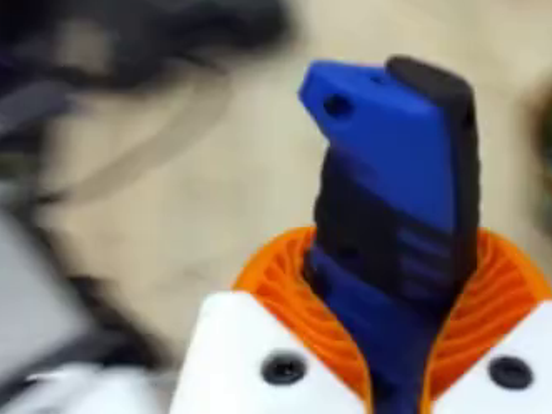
The front-to-back separation from the screwdriver at (x=396, y=207) back to the surface at (x=431, y=44) is 0.51 meters.
From where the picture was taken, the surface at (x=392, y=229) is about 0.16 meters away.
Relative to the camera, the surface at (x=497, y=329) sits at a depth of 0.14 meters.
In this image, the depth of the surface at (x=50, y=373) is roughly 0.34 meters.
